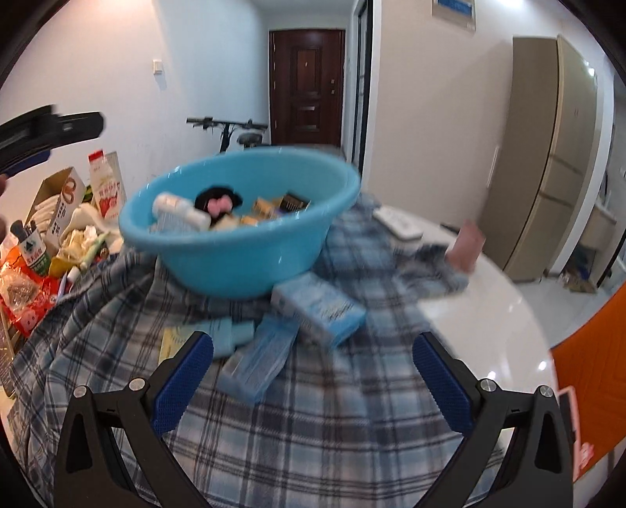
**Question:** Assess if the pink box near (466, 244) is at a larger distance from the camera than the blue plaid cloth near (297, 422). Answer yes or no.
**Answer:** Yes

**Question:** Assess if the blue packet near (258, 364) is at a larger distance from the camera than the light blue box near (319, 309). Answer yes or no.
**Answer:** No

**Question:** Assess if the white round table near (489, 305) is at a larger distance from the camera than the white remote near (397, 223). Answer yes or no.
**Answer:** No

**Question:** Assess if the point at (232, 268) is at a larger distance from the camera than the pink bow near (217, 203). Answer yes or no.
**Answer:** No

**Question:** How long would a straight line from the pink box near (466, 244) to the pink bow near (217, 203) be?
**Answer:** Approximately 35 centimeters.

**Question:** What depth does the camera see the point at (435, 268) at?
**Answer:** 32 centimeters, roughly.

